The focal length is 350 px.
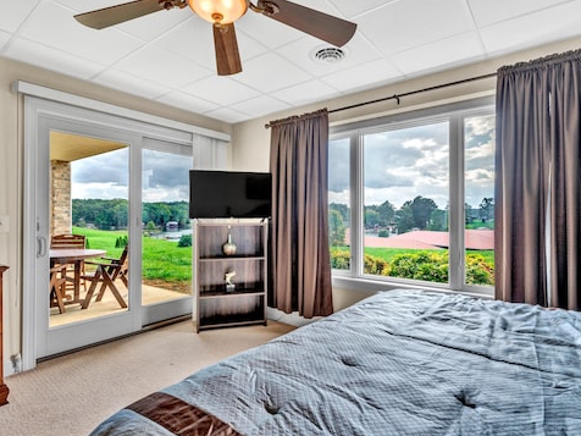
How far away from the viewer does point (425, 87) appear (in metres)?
3.18

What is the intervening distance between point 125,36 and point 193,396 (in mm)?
2428

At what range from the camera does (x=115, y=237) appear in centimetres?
362

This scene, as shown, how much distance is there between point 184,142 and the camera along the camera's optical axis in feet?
13.7

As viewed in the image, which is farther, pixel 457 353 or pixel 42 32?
pixel 42 32

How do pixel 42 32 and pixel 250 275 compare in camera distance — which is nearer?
pixel 42 32

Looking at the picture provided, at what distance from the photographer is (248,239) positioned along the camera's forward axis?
14.0 ft

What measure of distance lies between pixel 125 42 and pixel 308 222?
229cm

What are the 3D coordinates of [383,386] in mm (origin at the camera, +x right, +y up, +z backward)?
(302, -545, -1141)

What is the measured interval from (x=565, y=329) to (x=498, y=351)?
50 cm

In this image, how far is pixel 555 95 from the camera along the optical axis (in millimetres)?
2454

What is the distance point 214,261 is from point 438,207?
2.51 m

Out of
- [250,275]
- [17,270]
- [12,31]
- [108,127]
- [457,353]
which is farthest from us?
[250,275]

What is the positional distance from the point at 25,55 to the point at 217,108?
1.82m

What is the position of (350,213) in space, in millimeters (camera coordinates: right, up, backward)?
(651, 55, -3778)

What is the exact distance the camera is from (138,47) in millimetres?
2587

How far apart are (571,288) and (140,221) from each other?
3807 mm

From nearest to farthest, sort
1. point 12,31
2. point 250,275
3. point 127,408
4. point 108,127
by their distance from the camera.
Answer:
point 127,408 < point 12,31 < point 108,127 < point 250,275

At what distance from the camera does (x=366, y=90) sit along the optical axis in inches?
140

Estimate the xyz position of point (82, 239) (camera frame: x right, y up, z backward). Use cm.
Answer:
(-205, -21, -342)

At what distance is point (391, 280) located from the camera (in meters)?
3.51

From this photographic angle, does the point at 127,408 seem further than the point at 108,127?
No

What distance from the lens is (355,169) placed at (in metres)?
3.76
